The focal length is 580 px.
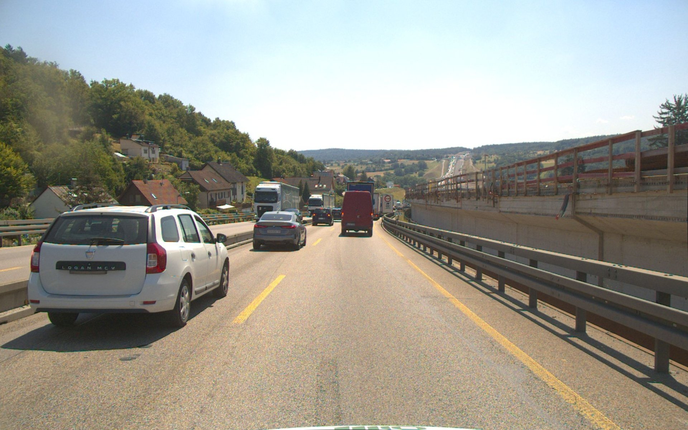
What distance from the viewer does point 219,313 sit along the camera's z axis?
28.4ft

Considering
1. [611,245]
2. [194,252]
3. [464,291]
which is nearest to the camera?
[194,252]

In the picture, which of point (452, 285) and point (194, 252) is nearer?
point (194, 252)

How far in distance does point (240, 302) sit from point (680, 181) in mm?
11879

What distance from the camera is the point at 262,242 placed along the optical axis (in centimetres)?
2131

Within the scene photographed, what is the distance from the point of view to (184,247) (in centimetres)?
750

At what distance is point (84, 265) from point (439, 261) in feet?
44.6

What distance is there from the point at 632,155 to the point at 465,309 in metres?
10.5

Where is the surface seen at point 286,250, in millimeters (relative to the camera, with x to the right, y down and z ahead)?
(-2421, 1418, 22096)

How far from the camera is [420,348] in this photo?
6666mm

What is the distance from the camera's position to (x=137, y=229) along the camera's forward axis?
21.2 ft

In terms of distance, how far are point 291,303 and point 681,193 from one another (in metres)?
11.0

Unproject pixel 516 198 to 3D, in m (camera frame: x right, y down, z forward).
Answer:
(8.13, -0.61, 28.17)

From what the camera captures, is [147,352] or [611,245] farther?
[611,245]

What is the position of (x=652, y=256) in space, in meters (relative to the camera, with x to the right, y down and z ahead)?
(9.59, 1.36, 18.30)

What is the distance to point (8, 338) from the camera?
22.4ft

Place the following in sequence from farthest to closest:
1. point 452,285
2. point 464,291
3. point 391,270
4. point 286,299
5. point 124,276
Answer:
point 391,270, point 452,285, point 464,291, point 286,299, point 124,276

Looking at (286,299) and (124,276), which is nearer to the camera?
(124,276)

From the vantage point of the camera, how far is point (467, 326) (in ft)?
26.0

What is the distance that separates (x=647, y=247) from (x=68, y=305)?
57.9 feet

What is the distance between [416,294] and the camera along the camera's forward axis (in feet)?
35.9

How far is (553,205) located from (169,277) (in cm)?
1965

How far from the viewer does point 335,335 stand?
7124 mm
